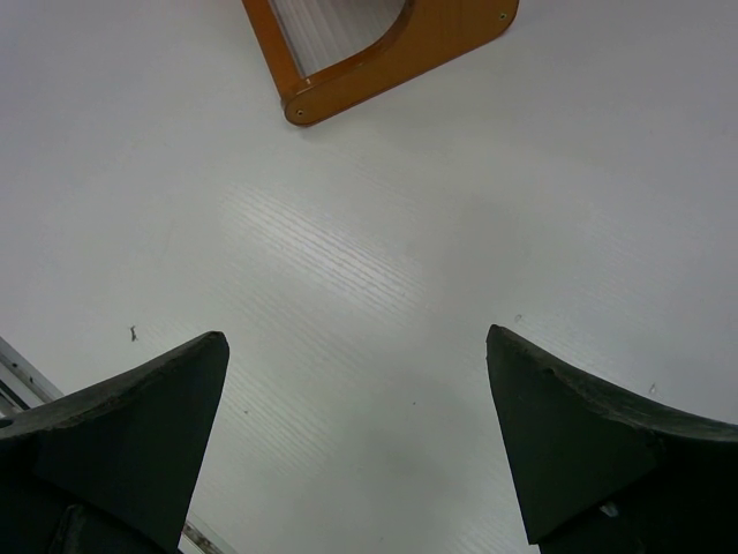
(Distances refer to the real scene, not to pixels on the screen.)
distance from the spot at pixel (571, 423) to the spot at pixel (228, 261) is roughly 30.9 centimeters
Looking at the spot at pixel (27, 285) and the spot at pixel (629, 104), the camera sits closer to the spot at pixel (629, 104).
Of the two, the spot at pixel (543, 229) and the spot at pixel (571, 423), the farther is the spot at pixel (543, 229).
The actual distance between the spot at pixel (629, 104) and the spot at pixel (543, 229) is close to 11.1 centimeters.
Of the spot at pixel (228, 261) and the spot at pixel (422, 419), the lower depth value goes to the spot at pixel (422, 419).
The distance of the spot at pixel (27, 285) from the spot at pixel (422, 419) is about 34.9 centimeters.
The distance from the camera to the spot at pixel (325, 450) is 30.9 centimeters.
